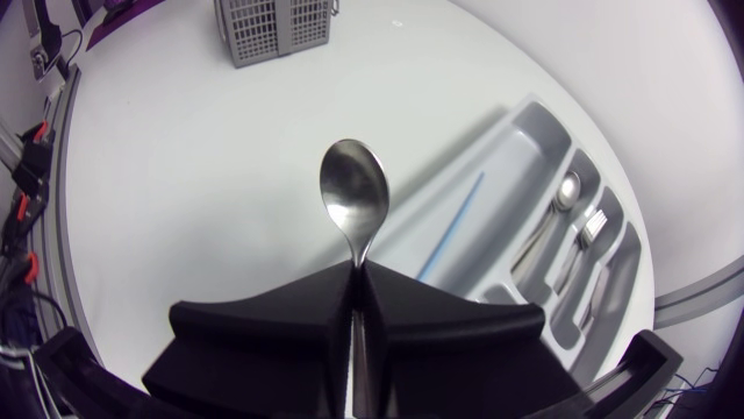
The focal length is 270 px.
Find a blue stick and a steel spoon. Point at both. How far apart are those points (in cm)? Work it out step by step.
Blue stick: pixel (455, 224), depth ≈ 24.1 cm
Steel spoon: pixel (351, 201), depth ≈ 10.3 cm
Difference across the image ≈ 9.6 cm
Depth difference = 24.1 - 10.3 = 13.8 cm
Straight-line distance = √(difference across the image² + depth difference²) = √(9.6² + 13.8²) = 16.8 cm
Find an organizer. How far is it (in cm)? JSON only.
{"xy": [529, 140], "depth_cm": 31.1}
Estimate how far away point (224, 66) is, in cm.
30.5
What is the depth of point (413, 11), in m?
0.445
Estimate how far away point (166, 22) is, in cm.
36.9
